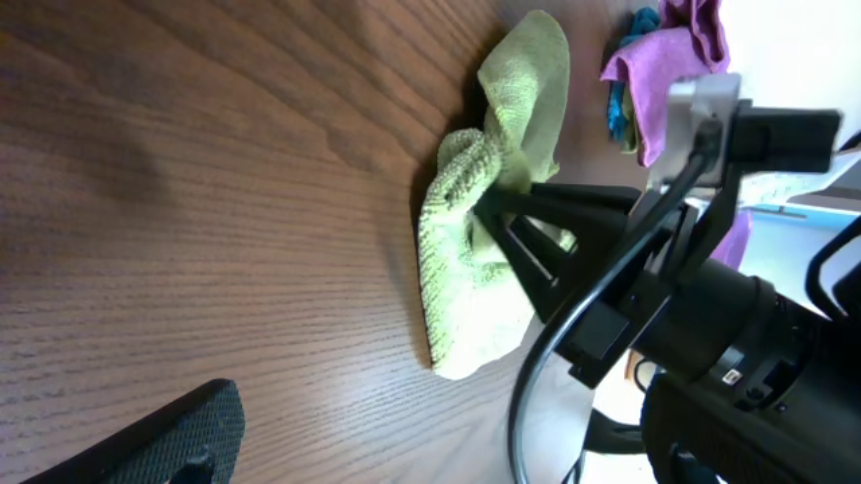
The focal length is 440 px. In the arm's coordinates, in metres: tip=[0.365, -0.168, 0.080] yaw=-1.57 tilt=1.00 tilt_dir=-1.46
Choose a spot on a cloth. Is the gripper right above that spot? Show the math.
Cloth: pixel (479, 311)
Going straight down, the gripper lands at: (196, 289)
Gap right in the picture: about 0.156 m
Gap up in the picture: about -0.073 m
Picture right, in the arm's axes = (cos(yaw), sin(yaw)) = (cos(-1.57), sin(-1.57)) = (0.001, -1.000)
Picture up, in the arm's axes = (-sin(yaw), cos(yaw)) = (1.000, 0.001)
Move = gap right * picture right + gap up * picture up = 0.156 * (0.001, -1.000) + (-0.073) * (1.000, 0.001) = (-0.073, -0.156) m
New position = tip + move = (0.365, -0.168) + (-0.073, -0.156) = (0.292, -0.324) m
Length of the move = sqrt((-0.073)^2 + (-0.156)^2) = 0.172 m
Lined up (within 0.02 m)? 0.172 >= 0.02, so no
